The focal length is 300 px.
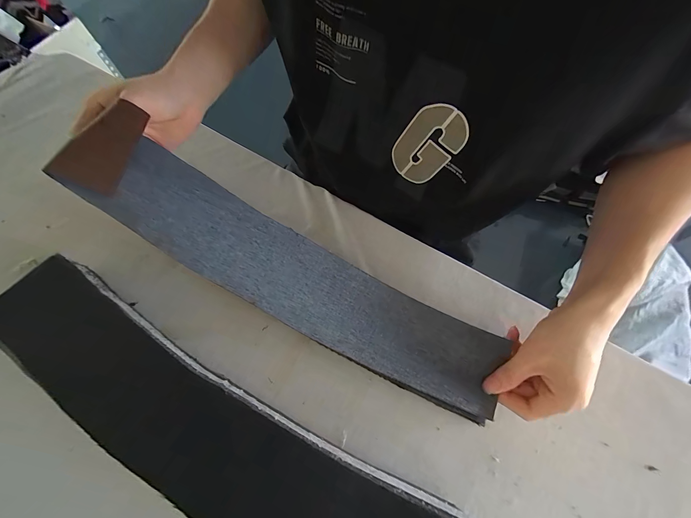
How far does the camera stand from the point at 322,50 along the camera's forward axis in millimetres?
287

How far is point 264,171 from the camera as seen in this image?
17.60 inches

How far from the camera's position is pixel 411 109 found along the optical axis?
29.3 centimetres

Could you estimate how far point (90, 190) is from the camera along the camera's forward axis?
0.263 meters

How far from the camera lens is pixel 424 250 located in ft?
1.281

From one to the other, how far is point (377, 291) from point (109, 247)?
1.159ft

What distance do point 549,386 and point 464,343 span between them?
0.080m

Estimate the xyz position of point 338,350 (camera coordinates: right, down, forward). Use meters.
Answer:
(-0.007, 0.093, 0.302)

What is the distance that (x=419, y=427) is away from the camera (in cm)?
31.6

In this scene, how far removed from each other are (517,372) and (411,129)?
10.31 inches

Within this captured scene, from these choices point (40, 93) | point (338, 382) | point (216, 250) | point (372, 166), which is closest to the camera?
point (216, 250)

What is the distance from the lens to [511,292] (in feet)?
1.189

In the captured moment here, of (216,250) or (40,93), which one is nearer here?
(216,250)

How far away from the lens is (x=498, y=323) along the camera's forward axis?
355 mm

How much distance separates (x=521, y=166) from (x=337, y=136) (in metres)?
0.204

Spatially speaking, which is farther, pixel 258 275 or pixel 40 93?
pixel 40 93

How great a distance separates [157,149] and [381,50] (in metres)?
0.231

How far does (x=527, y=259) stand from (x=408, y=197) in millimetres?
1183

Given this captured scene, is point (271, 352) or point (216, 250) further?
point (271, 352)

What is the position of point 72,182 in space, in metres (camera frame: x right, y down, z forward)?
(-0.233, -0.066, 0.255)

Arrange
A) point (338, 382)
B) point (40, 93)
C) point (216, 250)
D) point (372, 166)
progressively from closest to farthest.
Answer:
1. point (216, 250)
2. point (338, 382)
3. point (372, 166)
4. point (40, 93)

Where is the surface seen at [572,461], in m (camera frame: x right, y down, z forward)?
(0.230, 0.205, 0.303)

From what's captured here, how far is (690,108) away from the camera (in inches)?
8.62
